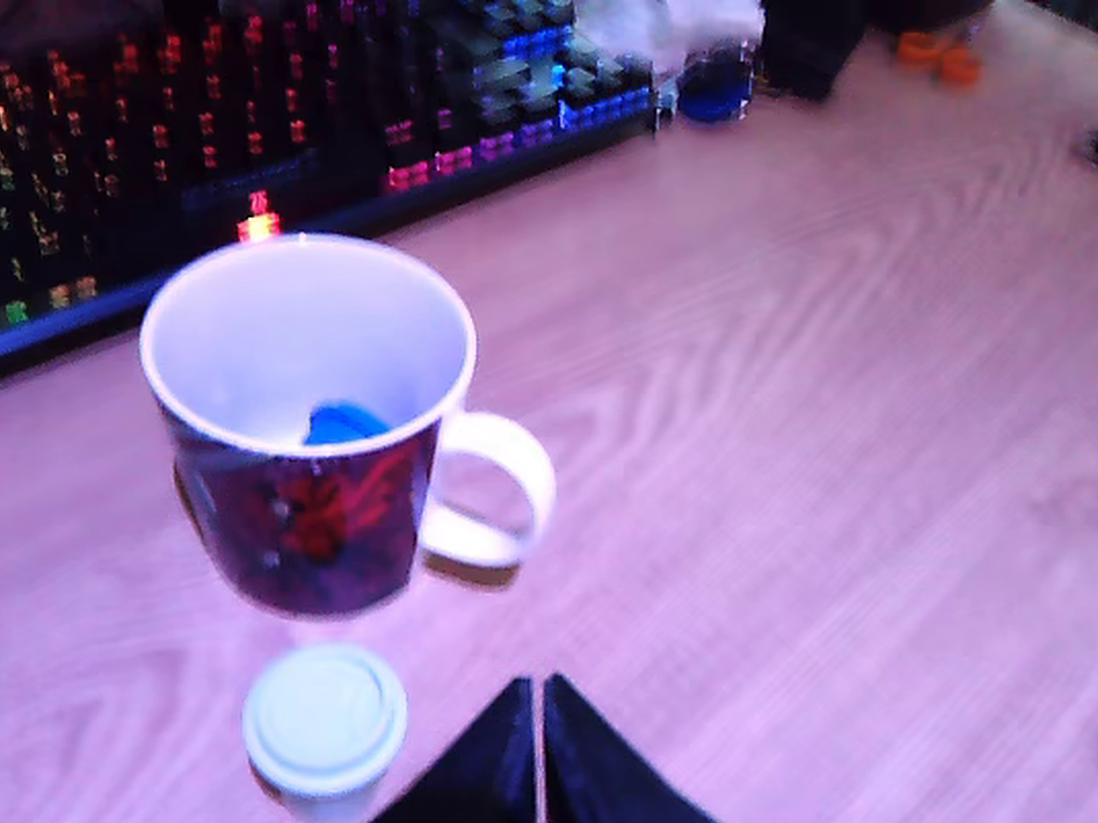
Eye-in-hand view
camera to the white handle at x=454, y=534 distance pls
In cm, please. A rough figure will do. About 27 centimeters.
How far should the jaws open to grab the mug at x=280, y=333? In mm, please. About 77 millimeters.
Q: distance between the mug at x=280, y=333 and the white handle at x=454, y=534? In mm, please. About 80 millimeters.
